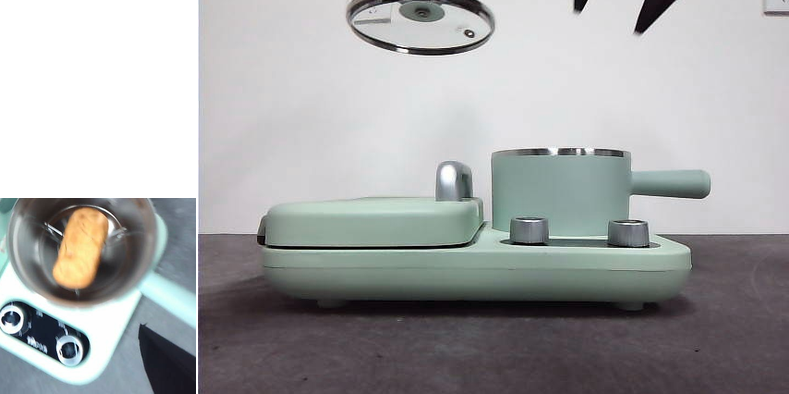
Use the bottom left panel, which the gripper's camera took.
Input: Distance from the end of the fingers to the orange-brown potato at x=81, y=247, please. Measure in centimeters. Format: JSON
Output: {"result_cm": 14.1}
